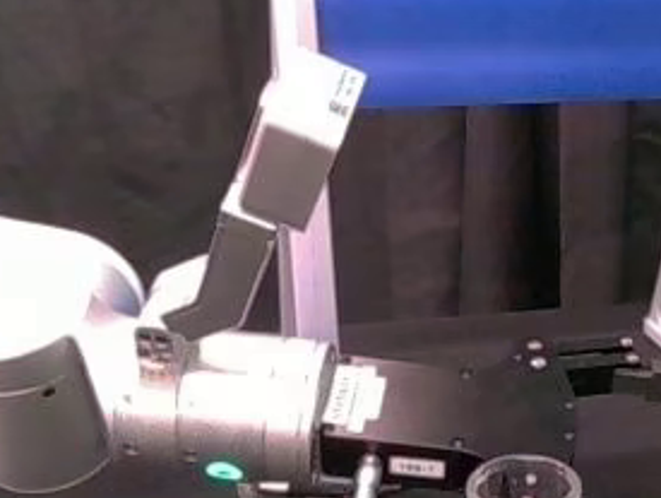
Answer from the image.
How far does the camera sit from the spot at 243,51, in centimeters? 119.3 cm.
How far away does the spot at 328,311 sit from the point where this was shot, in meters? 0.525 m.
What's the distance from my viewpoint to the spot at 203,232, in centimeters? 126.8 cm.
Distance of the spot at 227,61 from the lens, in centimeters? 119.8 cm.
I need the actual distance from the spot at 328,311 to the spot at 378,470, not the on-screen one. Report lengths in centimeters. 17.6 cm.
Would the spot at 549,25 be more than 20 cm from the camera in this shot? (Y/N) Y.
